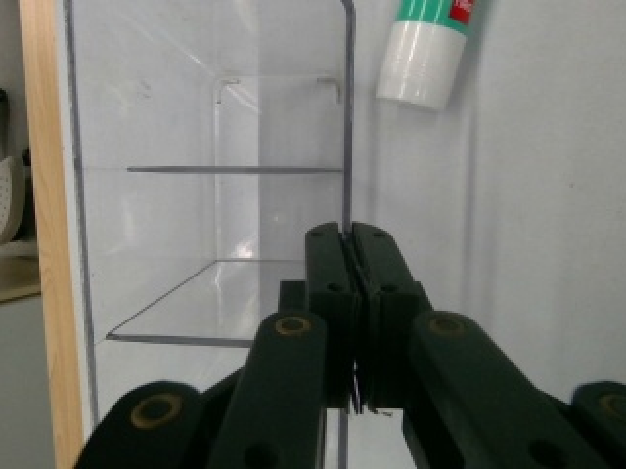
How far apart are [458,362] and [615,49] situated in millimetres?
126

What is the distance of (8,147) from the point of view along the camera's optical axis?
1651 millimetres

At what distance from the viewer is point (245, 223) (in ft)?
0.702

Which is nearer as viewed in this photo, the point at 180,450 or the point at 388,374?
the point at 180,450

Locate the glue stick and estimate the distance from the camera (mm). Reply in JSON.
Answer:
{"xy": [429, 49], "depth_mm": 141}

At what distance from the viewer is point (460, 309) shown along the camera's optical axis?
168 millimetres

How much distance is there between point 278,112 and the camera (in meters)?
0.202

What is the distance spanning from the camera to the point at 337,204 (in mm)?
193

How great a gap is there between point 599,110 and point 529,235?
0.045 m

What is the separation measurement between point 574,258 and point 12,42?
78.98 inches

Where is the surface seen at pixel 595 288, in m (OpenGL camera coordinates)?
(0.094, -0.018, -0.144)

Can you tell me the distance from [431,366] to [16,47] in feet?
6.531

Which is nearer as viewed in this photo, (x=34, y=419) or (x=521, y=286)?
(x=521, y=286)

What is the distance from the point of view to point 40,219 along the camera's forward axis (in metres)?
0.383

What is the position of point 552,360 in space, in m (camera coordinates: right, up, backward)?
(0.085, -0.045, -0.153)

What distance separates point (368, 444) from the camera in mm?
198

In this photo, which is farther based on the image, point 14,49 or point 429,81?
point 14,49

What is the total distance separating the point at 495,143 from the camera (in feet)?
0.508
